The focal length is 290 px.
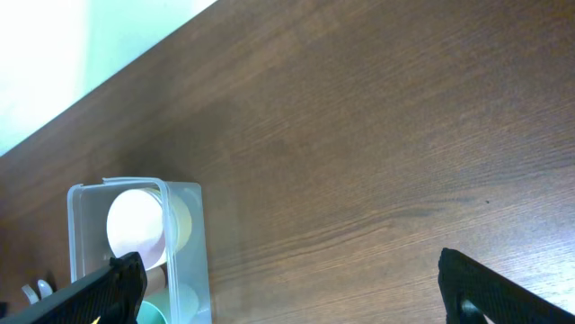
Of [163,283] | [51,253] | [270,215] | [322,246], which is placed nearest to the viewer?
[322,246]

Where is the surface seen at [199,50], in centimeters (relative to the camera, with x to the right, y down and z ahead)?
(-14.2, -18.2, 48.1)

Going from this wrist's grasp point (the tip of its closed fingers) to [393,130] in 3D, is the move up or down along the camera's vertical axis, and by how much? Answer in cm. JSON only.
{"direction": "up", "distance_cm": 7.5}

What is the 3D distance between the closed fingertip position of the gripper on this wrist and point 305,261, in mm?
334

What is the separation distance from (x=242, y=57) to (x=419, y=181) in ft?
1.03

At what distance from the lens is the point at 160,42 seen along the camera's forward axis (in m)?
0.51

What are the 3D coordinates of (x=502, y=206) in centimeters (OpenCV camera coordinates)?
(25.2, 5.3, 33.3)

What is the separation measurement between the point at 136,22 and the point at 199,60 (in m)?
0.11

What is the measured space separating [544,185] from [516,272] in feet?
0.34

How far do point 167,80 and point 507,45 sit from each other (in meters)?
0.49

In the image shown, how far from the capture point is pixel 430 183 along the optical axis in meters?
0.36

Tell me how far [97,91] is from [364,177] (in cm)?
52.1

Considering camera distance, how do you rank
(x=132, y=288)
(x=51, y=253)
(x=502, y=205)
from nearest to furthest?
(x=132, y=288) → (x=502, y=205) → (x=51, y=253)

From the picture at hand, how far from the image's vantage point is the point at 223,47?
46.5cm

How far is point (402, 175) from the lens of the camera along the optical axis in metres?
0.37

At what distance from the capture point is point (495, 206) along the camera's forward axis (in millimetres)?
336

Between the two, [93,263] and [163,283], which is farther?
[163,283]

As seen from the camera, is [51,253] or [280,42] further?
[51,253]

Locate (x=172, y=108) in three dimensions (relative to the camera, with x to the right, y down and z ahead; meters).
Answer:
(-0.193, -0.089, 0.496)

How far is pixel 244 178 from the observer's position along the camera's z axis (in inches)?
17.56

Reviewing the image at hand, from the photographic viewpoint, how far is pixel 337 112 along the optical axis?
40.1cm

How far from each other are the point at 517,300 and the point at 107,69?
0.63 metres

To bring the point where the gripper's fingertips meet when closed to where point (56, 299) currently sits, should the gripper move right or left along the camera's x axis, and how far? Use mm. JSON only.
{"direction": "left", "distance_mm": 51}

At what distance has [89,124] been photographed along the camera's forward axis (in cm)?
56.3

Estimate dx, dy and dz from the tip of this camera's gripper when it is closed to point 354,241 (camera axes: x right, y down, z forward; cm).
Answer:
(9.3, 7.3, 29.4)

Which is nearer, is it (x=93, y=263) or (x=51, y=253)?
(x=93, y=263)

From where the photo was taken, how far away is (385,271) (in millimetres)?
374
